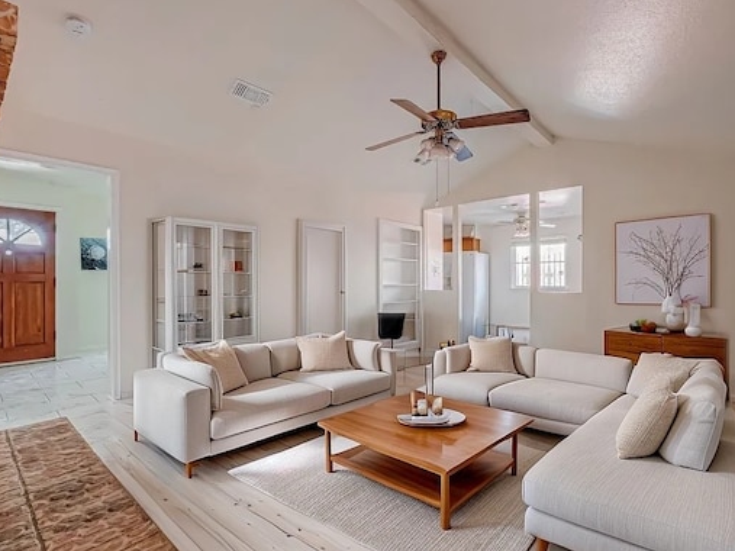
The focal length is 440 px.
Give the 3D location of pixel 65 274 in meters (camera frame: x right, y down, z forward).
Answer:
(-4.76, -0.01, 6.98)

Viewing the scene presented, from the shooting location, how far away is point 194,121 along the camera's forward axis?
4.35 metres

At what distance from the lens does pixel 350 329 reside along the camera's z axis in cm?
649

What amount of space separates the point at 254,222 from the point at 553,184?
3929mm

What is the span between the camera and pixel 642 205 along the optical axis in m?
5.05

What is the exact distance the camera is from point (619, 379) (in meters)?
3.49

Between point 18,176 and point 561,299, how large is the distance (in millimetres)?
7819

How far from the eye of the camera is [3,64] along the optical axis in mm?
995

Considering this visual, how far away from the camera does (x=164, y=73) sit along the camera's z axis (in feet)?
12.0

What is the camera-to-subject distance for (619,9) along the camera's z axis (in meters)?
2.51

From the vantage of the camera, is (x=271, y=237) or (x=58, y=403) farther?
(x=271, y=237)

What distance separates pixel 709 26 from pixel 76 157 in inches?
195

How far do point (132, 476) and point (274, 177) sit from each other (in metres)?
3.85

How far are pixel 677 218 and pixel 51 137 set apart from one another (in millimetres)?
6398

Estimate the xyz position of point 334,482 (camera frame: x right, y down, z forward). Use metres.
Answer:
(-0.21, 1.28, 2.69)

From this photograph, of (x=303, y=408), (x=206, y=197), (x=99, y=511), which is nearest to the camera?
(x=99, y=511)

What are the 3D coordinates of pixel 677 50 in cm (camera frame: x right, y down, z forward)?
(198, -144, 275)

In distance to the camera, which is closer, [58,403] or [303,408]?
[303,408]

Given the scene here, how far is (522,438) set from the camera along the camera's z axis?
3.41 m

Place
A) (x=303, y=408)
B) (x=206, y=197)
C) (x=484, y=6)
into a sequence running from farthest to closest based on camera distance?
(x=206, y=197) → (x=303, y=408) → (x=484, y=6)

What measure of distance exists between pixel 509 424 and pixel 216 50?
11.6ft

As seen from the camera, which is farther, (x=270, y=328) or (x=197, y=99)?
(x=270, y=328)

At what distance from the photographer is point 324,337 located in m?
4.32
